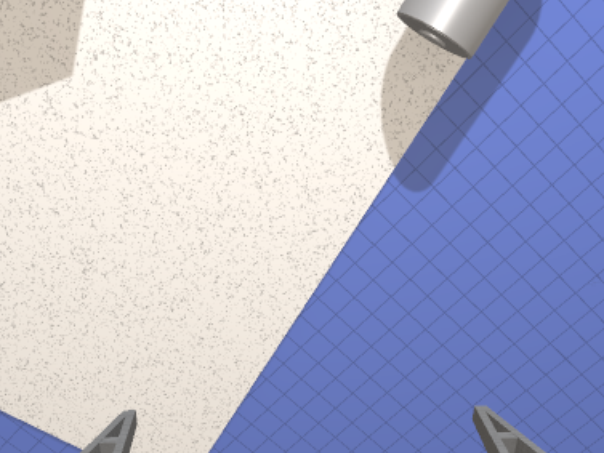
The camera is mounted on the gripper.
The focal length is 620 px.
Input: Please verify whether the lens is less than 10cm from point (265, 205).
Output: No.
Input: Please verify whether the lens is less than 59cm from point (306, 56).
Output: Yes.
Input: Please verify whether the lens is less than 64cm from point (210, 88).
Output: Yes.
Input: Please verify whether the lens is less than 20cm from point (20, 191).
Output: No.
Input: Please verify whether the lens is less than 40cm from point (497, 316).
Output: Yes.
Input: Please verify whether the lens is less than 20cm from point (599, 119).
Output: No.
